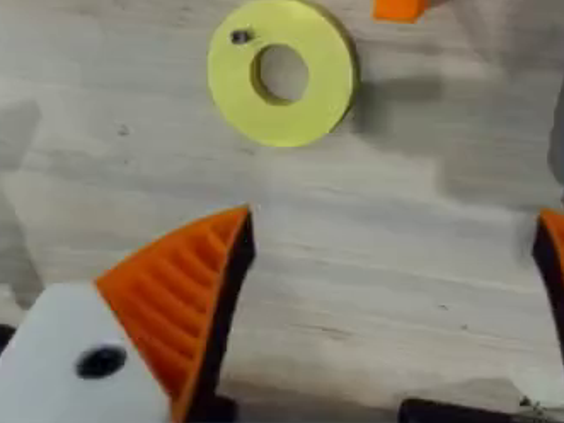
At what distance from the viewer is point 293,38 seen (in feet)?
1.187

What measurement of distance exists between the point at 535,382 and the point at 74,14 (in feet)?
1.290

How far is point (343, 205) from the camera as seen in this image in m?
0.410

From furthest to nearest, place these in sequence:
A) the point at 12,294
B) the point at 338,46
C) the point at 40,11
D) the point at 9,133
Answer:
the point at 12,294 → the point at 9,133 → the point at 40,11 → the point at 338,46

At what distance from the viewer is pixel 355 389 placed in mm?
463

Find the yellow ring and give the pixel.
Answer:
(283, 72)

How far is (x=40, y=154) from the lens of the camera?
456 mm

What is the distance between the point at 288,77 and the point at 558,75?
0.162m

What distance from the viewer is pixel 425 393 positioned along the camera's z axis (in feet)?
1.474

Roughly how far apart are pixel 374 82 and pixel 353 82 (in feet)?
0.055

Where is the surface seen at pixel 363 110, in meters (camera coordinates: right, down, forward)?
(0.051, -0.063, 0.383)

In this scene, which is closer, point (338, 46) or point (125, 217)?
point (338, 46)

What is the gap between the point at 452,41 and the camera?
0.353 m

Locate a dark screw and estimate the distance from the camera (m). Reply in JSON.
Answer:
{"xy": [239, 40], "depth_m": 0.365}

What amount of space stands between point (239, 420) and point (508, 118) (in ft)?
1.018

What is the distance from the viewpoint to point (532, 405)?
1.407 feet

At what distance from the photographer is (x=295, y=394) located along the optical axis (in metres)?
0.480

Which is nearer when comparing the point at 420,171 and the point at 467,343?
the point at 420,171

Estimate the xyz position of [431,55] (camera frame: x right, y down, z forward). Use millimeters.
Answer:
(89, -93, 359)
